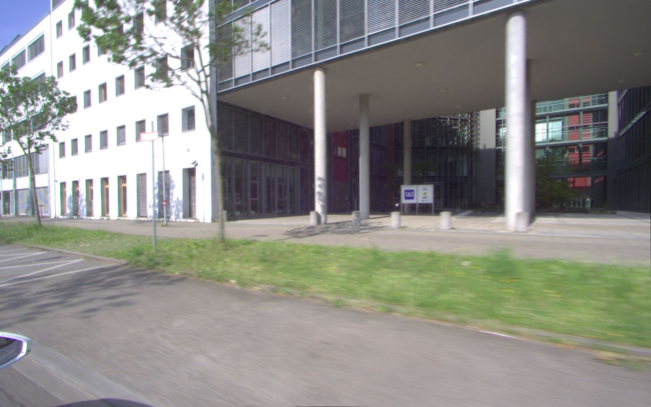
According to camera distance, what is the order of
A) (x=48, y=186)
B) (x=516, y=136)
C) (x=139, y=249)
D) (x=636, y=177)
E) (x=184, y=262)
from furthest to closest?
1. (x=48, y=186)
2. (x=636, y=177)
3. (x=516, y=136)
4. (x=139, y=249)
5. (x=184, y=262)

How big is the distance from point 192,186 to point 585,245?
63.8 ft

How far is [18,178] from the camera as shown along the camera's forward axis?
124ft

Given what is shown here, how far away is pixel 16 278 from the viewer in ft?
23.2

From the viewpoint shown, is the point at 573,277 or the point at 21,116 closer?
the point at 573,277

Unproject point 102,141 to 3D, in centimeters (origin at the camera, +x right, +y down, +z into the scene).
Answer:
(-1757, -518, 2624)

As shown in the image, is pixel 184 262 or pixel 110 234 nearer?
pixel 184 262

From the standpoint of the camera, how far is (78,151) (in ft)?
96.4

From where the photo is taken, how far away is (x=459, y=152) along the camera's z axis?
134ft

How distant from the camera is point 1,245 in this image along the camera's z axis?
40.2ft

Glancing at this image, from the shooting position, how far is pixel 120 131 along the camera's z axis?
24.8 m

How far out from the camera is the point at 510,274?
519 centimetres

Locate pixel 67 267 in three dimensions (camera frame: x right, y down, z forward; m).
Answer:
(-6.30, 1.34, 8.10)

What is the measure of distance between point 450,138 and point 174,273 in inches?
1558

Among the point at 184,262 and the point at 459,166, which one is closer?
the point at 184,262

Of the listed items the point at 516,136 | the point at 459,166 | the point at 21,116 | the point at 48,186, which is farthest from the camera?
the point at 459,166

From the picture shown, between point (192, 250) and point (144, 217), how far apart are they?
16827 millimetres

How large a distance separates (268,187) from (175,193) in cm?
915

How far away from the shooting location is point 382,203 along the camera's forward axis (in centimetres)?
4021

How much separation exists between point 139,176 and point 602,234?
25384 millimetres

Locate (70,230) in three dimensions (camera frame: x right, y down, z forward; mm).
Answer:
(-11102, 869, 14453)

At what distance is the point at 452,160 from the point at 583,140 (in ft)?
44.8

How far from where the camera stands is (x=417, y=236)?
34.8 ft
